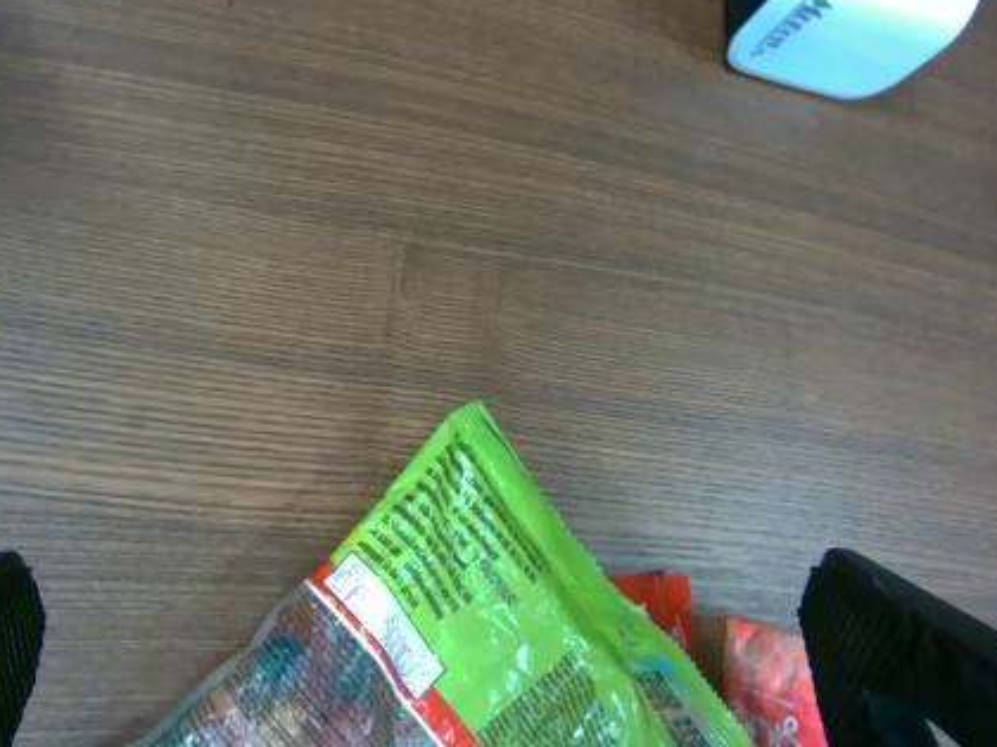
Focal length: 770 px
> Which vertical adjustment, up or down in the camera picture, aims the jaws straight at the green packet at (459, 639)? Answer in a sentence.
The gripper, to aim squarely at the green packet at (459, 639), must move in the image down.
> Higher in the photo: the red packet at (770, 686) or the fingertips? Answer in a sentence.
In the photo, the fingertips appear higher than the red packet at (770, 686).
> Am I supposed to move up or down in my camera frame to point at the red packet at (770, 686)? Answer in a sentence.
To face the red packet at (770, 686) head-on, the arm should shift in its camera frame down.
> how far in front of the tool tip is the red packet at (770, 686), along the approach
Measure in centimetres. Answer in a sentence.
The fingertips would draw level with the red packet at (770, 686) after a forward move of 10.1 centimeters.
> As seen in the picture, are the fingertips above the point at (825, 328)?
No.
